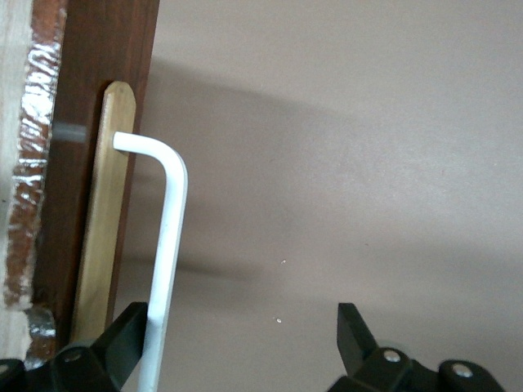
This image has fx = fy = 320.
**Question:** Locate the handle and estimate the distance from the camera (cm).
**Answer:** (x=167, y=245), 13 centimeters

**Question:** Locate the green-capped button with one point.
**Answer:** not in view

